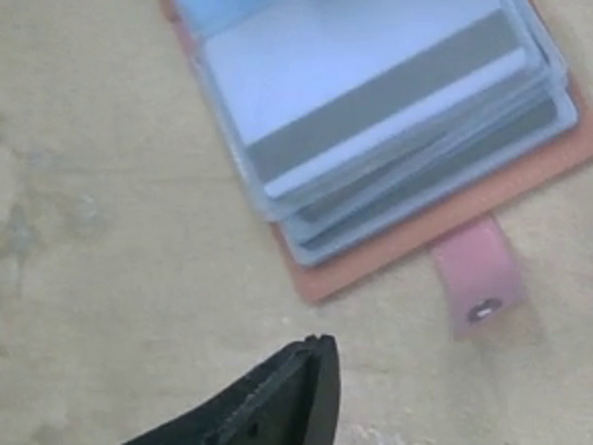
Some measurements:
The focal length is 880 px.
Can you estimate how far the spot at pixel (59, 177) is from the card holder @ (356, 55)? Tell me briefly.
4.4 in

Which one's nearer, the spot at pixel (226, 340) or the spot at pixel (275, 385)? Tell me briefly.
The spot at pixel (275, 385), by the look of it.

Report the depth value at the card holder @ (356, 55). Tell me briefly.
10.1 in or so.

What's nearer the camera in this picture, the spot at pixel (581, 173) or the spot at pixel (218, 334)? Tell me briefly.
Should be the spot at pixel (581, 173).

